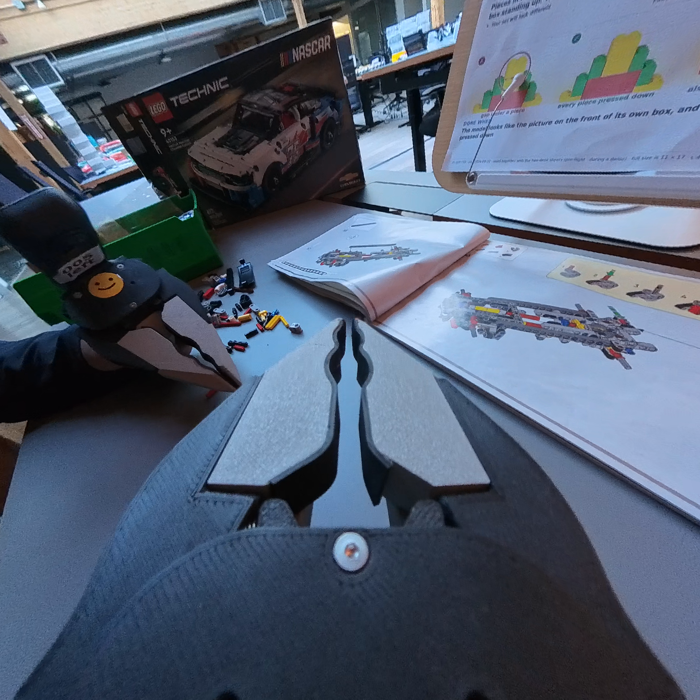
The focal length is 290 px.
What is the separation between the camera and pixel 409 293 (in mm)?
317

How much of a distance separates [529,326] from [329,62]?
606mm

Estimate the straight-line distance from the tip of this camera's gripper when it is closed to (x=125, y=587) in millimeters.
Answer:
123

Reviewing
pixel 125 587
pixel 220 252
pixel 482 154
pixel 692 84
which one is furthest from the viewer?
pixel 220 252

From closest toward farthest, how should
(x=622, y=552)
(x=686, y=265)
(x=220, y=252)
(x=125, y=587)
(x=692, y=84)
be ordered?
1. (x=125, y=587)
2. (x=622, y=552)
3. (x=692, y=84)
4. (x=686, y=265)
5. (x=220, y=252)

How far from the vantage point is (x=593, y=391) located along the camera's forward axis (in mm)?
196

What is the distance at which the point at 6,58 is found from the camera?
4.432 meters

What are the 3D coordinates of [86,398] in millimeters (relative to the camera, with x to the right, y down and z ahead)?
(-311, 57, 347)

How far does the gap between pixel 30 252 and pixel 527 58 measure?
1.464ft

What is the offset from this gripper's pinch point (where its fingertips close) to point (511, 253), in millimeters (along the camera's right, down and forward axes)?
(180, -93, 175)

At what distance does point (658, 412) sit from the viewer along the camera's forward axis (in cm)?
17.6

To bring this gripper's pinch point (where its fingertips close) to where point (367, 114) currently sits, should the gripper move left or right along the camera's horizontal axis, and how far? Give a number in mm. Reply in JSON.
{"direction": "right", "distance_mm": 271}

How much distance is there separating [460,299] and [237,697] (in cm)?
30.2

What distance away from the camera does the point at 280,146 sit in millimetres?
617

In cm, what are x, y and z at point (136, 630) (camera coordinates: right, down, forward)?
(-3.0, 3.9, 4.1)

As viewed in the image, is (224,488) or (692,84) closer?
(224,488)

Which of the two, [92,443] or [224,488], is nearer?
[224,488]

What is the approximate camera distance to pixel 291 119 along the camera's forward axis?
1.924 ft

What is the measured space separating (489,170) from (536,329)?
19.4 cm

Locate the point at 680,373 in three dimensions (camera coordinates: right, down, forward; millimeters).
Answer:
(213, 15, 189)

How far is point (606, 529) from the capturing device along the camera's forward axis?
0.487 ft

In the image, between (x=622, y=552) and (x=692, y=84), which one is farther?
(x=692, y=84)

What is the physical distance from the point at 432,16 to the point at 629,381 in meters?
7.498

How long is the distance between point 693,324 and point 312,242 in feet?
1.501

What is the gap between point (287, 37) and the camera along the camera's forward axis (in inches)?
19.92

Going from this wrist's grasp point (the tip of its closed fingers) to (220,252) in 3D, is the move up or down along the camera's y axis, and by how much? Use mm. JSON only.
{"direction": "up", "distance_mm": 186}

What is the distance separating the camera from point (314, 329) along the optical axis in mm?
333
